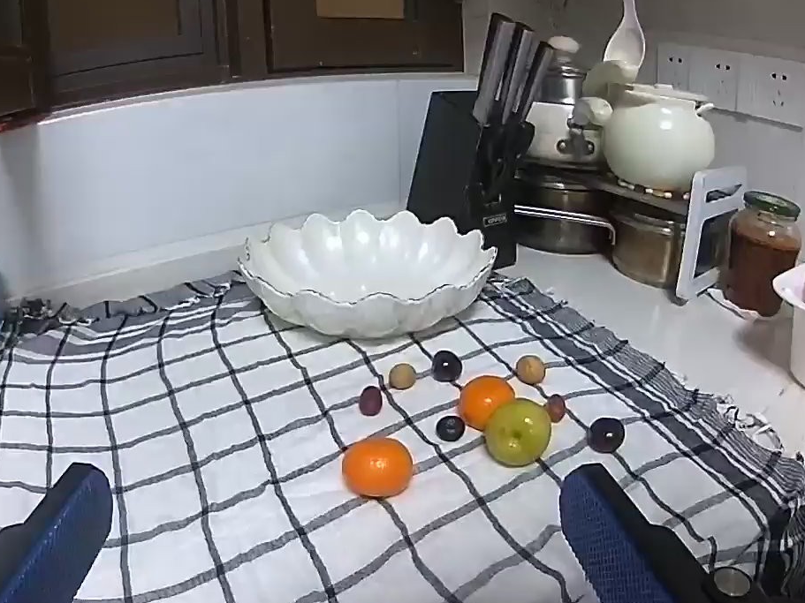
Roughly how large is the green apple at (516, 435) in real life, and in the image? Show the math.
Physical span ~ 4.9 cm
Edges: (502, 464), (533, 401)
Apparent span = sqrt((533 - 502)**2 + (464 - 401)**2) = 70 px
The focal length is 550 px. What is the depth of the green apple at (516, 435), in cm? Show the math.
Depth = focal length * physical span / apparent span = 550 * 4.9 / 70 = 38.5 cm
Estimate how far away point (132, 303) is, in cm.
64.1
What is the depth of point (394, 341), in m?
0.548
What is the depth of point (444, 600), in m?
0.273
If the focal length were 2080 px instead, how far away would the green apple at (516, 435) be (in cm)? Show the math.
Depth = focal length * physical span / apparent span = 2080 * 4.9 / 70 = 145.6 cm
